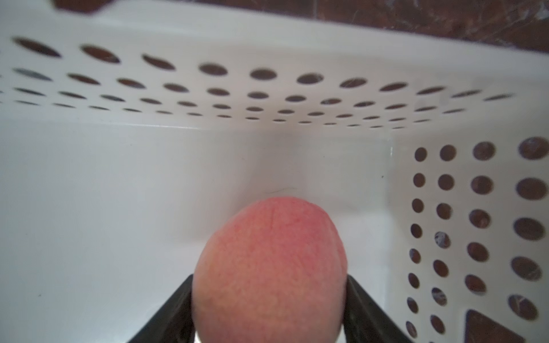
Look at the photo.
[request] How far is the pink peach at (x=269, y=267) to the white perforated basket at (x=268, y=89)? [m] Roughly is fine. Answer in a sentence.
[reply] The pink peach at (x=269, y=267) and the white perforated basket at (x=268, y=89) sit about 0.06 m from each other.
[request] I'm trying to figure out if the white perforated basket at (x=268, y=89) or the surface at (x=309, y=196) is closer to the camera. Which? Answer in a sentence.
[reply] Between the white perforated basket at (x=268, y=89) and the surface at (x=309, y=196), the one more in the foreground is the white perforated basket at (x=268, y=89).
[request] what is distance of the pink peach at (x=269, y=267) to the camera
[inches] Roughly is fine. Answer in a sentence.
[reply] Measured from the camera, the pink peach at (x=269, y=267) is 3 in away.
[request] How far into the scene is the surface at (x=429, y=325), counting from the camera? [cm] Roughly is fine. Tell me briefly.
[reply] The surface at (x=429, y=325) is at a depth of 11 cm.
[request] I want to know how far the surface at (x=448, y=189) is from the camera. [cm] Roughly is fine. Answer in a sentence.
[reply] Looking through the camera, the surface at (x=448, y=189) is about 10 cm away.
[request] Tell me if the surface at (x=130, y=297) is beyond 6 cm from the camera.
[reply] Yes
